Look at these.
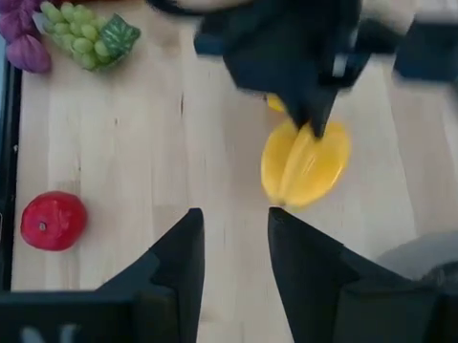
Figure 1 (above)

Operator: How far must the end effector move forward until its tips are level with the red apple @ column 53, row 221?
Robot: 189 millimeters
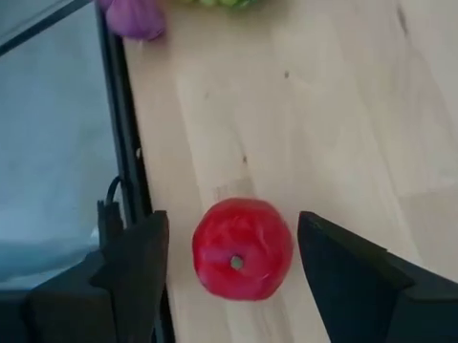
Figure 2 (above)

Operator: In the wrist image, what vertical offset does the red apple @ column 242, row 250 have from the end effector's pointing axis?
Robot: down by 52 millimeters
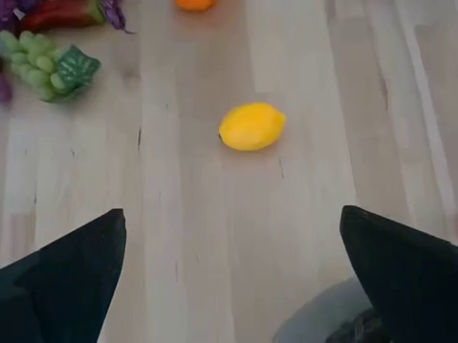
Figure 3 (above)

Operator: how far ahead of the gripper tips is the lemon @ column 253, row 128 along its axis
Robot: 216 millimeters
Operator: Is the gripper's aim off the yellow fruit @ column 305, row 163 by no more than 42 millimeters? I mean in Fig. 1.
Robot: no
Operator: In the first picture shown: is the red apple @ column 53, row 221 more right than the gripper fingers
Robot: no
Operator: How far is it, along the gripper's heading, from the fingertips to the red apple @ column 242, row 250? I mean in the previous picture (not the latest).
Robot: 60 millimeters
